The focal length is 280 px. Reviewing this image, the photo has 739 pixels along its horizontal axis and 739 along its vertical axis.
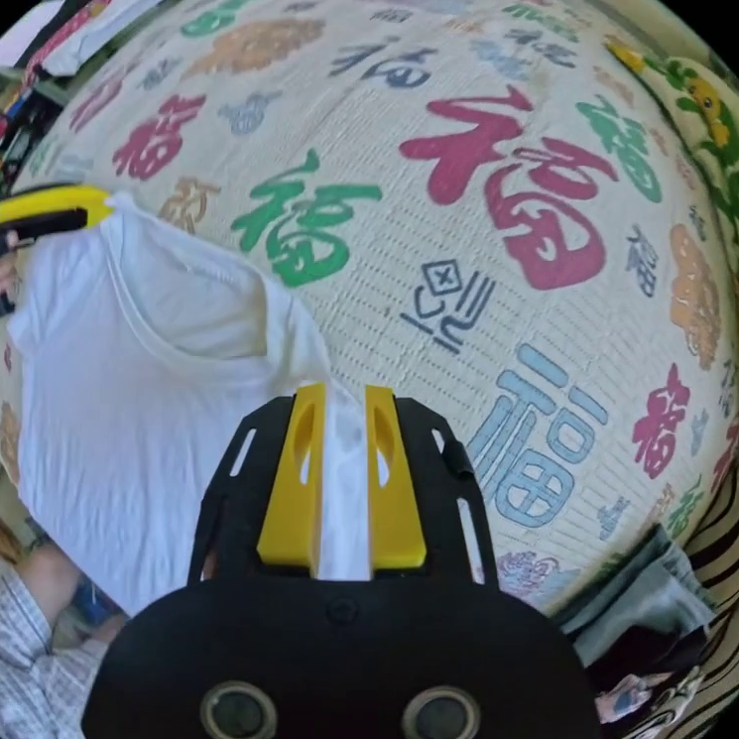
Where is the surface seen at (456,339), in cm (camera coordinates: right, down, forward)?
(6.0, -2.1, 18.9)

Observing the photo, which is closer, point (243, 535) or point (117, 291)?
point (243, 535)

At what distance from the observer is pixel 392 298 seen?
187 millimetres

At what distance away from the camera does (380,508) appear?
67 mm

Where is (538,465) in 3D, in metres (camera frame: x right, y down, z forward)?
(0.138, 0.074, 0.195)

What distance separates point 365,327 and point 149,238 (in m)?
0.211

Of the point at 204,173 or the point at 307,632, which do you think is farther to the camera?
the point at 204,173

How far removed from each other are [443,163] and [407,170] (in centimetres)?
3.1

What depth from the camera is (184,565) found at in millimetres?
205

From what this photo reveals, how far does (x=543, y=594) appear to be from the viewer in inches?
8.19

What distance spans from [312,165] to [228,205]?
72 mm

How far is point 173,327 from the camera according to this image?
0.189 metres

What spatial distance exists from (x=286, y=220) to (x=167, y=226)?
11.3 cm

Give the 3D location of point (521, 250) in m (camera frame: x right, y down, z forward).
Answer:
(0.114, -0.090, 0.184)

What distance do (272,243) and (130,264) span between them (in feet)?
0.478

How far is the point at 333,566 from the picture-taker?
0.201 meters

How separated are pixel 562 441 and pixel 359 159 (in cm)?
27.2

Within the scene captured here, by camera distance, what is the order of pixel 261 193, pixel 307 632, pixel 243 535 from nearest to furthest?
1. pixel 307 632
2. pixel 243 535
3. pixel 261 193

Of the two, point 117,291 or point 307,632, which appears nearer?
point 307,632

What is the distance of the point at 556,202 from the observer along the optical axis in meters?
0.181

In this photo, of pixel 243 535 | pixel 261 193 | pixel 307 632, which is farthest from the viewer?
pixel 261 193

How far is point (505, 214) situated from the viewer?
182 mm

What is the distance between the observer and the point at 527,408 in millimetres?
192
